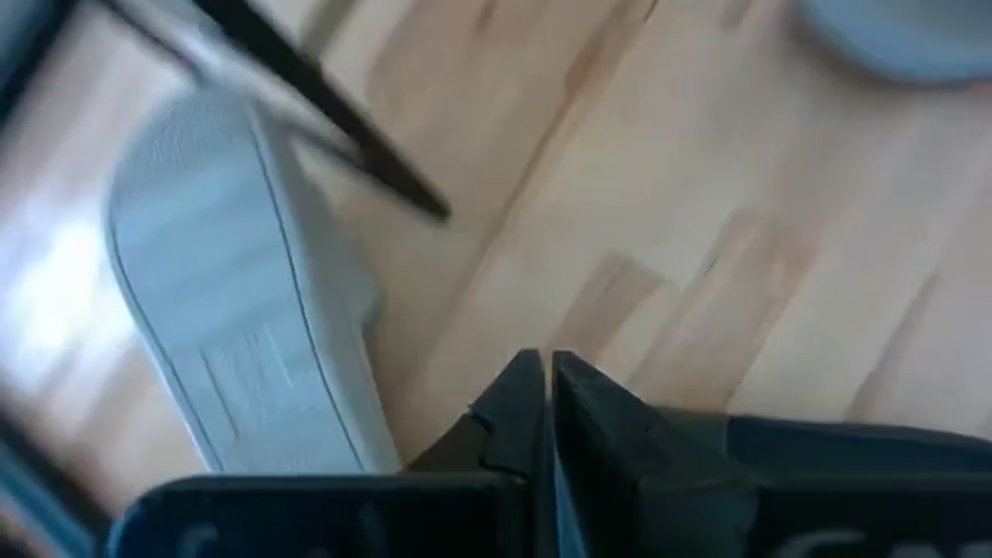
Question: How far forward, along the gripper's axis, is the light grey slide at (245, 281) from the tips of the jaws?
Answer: 111 millimeters

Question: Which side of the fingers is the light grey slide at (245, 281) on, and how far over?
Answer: 123 millimeters left

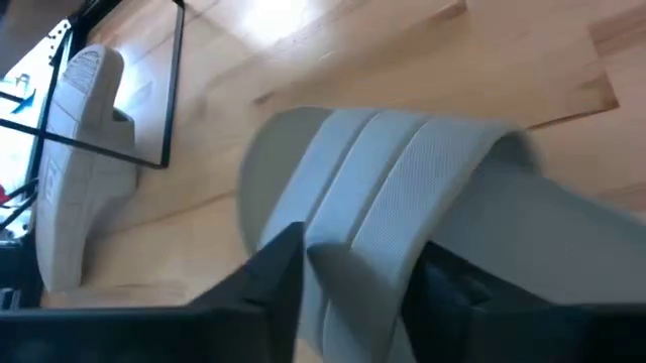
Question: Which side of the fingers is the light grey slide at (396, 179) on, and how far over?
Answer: 9 millimeters right

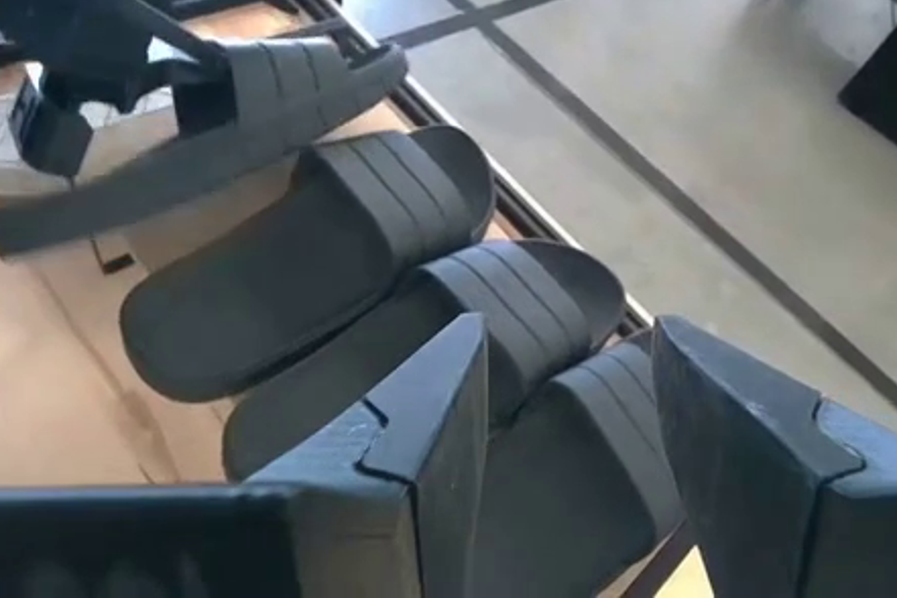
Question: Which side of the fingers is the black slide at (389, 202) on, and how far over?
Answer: 88 millimeters left

